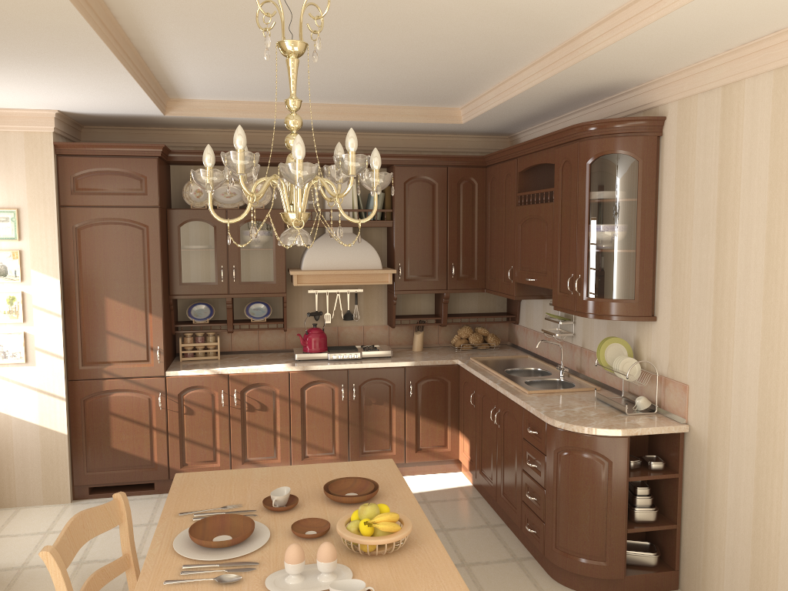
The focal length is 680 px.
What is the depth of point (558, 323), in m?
4.431
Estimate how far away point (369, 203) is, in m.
5.110
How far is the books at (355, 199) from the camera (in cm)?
512.4
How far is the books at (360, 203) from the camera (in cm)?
514.0
